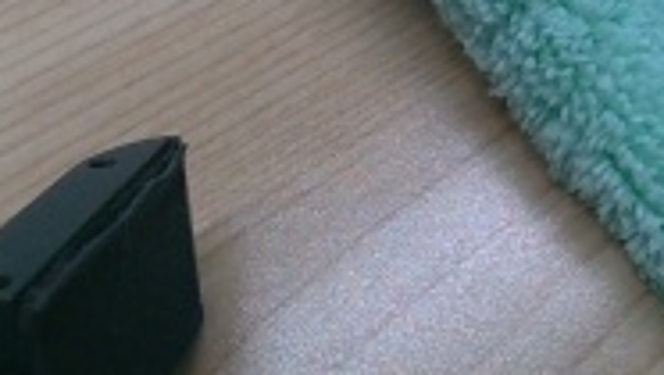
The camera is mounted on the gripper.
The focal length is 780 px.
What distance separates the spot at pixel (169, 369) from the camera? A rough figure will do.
4 inches.
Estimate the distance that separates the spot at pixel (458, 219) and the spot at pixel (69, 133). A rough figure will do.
2 inches.
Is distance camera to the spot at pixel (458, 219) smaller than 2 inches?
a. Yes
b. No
b
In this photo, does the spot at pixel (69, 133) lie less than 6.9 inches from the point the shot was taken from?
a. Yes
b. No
a
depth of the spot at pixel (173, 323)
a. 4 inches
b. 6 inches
a
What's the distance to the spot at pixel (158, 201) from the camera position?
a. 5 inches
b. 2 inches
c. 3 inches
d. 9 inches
c
